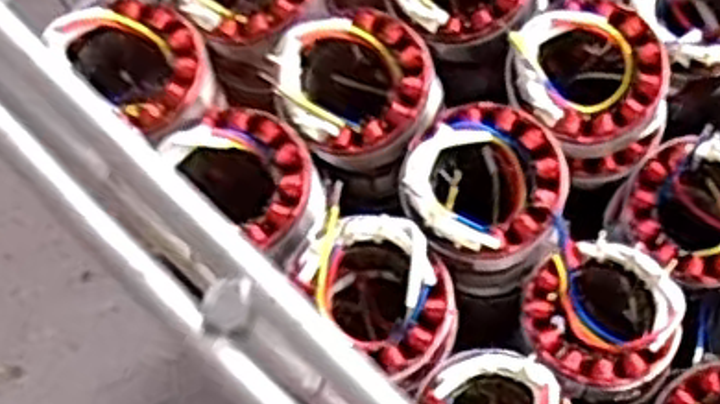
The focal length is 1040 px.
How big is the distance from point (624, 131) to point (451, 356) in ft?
0.512

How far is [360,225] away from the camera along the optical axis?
1.773 feet

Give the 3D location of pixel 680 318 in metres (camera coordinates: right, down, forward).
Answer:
(0.174, 0.063, 0.556)

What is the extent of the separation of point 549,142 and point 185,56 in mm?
204

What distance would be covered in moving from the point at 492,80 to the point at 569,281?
0.130m

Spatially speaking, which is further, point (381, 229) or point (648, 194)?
point (648, 194)

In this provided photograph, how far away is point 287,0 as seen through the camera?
0.602 m

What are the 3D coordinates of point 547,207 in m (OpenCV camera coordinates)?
(0.099, 0.003, 0.549)

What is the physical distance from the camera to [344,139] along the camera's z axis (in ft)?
1.883

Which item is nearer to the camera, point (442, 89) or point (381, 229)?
point (381, 229)

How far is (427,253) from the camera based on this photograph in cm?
54.0

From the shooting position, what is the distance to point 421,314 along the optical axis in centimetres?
54.0

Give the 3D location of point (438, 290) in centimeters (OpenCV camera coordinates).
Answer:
(4.1, 4.7, 54.4)

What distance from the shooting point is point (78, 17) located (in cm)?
57.8

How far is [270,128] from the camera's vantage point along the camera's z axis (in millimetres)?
569

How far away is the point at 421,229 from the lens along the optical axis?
54.4 cm

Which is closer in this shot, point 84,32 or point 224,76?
point 84,32

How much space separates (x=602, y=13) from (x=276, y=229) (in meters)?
0.217

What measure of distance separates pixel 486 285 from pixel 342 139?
123mm

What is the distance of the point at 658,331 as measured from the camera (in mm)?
555

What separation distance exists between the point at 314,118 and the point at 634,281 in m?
0.201
